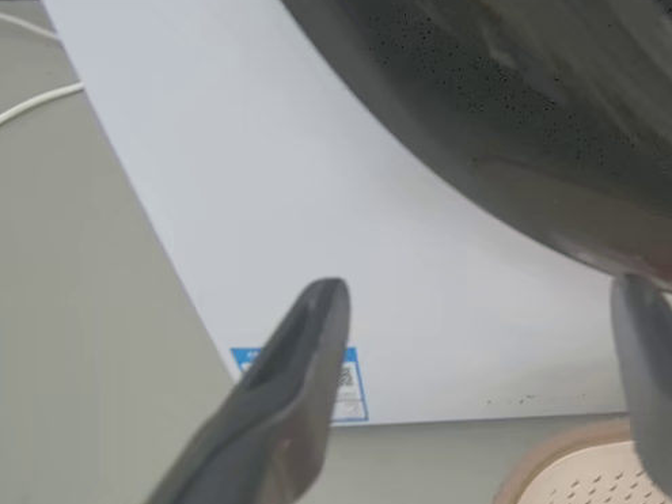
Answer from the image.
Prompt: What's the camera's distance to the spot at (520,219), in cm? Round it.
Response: The spot at (520,219) sits about 24 cm away.

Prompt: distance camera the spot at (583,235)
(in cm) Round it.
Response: The spot at (583,235) sits about 24 cm away.

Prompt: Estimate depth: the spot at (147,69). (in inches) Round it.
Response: The depth is 10 in.

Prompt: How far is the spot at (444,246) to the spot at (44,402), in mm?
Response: Straight line: 406 mm.

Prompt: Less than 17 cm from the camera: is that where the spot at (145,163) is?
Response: no

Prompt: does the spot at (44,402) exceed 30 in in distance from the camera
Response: no

